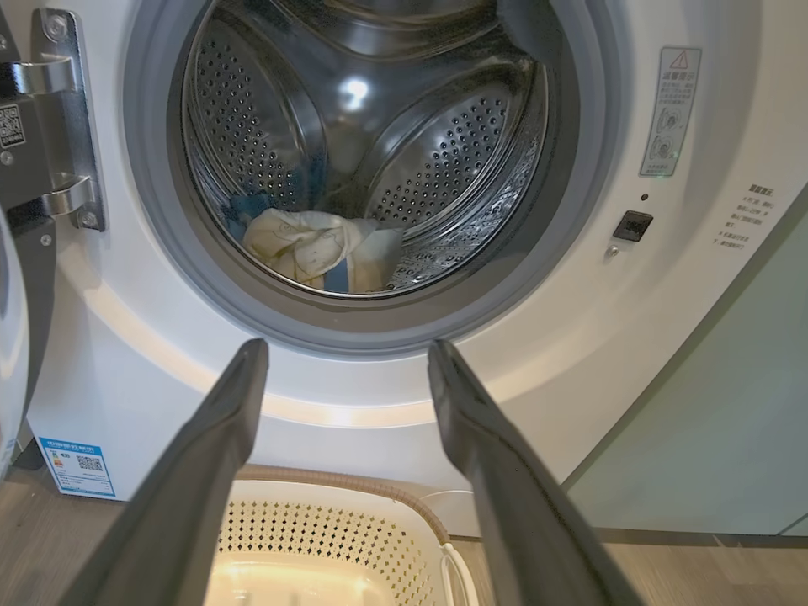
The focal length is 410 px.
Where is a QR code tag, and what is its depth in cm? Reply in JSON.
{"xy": [7, 125], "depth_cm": 20.8}
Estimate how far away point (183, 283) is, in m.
0.329
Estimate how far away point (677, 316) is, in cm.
31.9
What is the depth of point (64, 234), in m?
0.292
